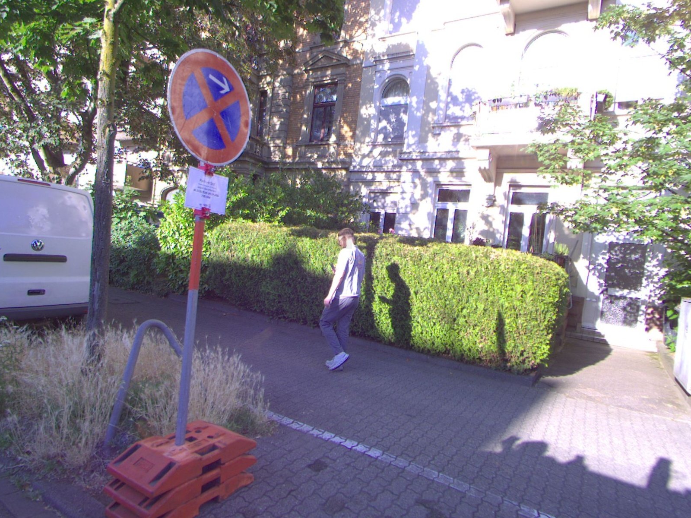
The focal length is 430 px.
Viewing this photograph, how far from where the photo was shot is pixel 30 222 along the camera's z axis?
197 inches

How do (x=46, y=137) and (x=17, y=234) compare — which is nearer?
(x=17, y=234)

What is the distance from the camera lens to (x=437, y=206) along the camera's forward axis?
42.6 ft

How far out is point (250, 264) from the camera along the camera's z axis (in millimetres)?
8012

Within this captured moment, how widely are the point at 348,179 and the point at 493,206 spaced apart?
602cm

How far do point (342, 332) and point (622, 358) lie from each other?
21.6 ft

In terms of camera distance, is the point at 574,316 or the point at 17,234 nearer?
the point at 17,234

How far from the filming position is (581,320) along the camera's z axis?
35.0 ft

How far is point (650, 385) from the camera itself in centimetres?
660

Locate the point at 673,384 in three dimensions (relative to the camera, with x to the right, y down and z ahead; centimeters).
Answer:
(526, 194, 680)

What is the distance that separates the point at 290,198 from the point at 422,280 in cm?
608

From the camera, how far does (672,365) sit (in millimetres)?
7463

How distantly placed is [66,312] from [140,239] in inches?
211

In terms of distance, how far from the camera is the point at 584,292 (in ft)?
35.1

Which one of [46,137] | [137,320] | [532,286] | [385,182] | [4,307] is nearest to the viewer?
[4,307]

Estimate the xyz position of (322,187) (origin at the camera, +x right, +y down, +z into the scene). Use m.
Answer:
(-0.75, -2.26, 13.96)

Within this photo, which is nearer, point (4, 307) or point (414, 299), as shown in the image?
point (4, 307)

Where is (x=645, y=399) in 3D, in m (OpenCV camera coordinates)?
(3.99, 1.80, 5.65)

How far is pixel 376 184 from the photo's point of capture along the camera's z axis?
15620 millimetres

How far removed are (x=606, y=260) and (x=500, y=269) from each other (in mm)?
6819

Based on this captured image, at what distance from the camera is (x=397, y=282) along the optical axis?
6.41 metres

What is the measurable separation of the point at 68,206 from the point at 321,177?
9264 millimetres

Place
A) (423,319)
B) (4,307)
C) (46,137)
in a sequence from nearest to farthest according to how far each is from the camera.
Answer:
(4,307) → (423,319) → (46,137)
